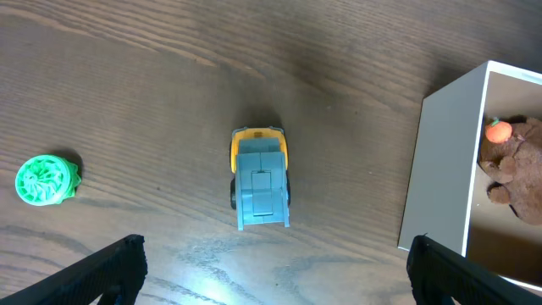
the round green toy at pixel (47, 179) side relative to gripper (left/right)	Left.
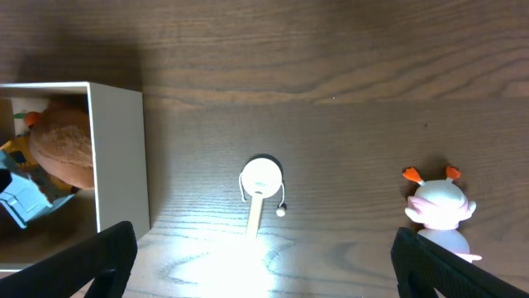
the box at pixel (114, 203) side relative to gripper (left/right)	Left.
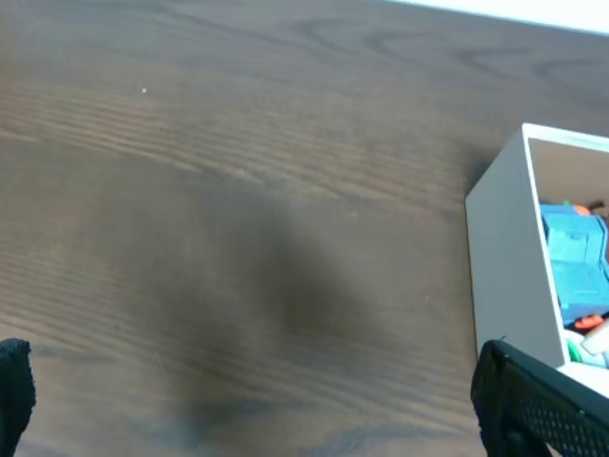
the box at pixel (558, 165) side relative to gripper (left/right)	Right.
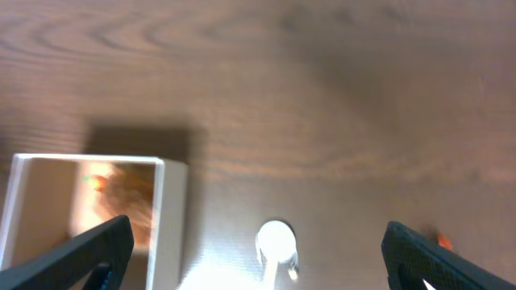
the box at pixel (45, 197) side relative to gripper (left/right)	Left.
